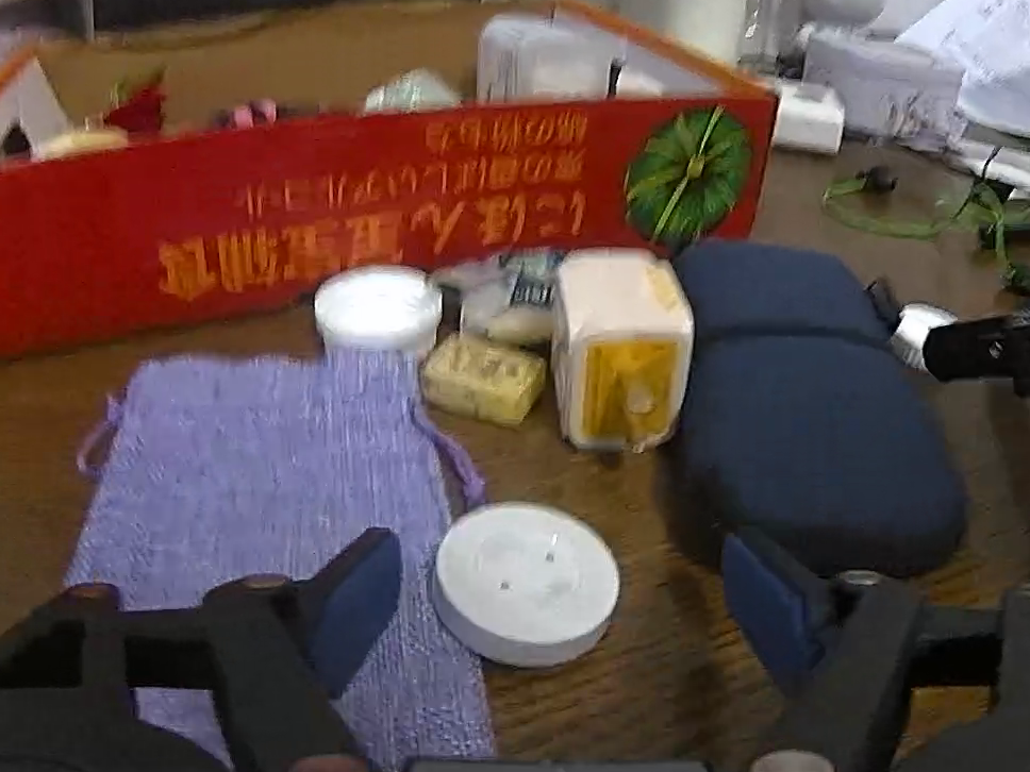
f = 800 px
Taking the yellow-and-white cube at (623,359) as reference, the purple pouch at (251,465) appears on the left side in the photo.
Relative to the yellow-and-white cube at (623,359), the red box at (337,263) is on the left in the image.
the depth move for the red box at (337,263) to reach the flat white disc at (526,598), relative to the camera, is closer
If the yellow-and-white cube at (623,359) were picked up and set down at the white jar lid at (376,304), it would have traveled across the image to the left.
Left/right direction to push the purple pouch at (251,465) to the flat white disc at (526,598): right.
